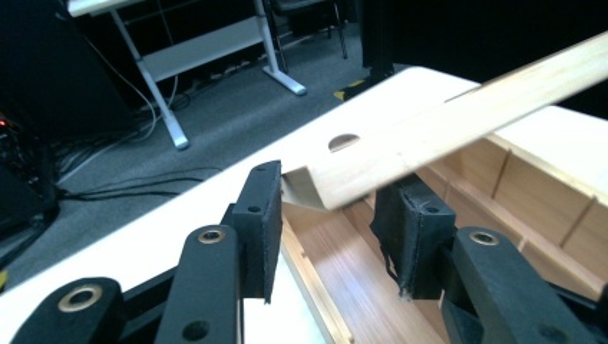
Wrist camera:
Q: Is the lid at x=459, y=122 more than 10 cm from where the picture was taken? Reply YES or NO.
A: NO
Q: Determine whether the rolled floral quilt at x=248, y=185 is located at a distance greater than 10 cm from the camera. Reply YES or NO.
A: Not in this picture
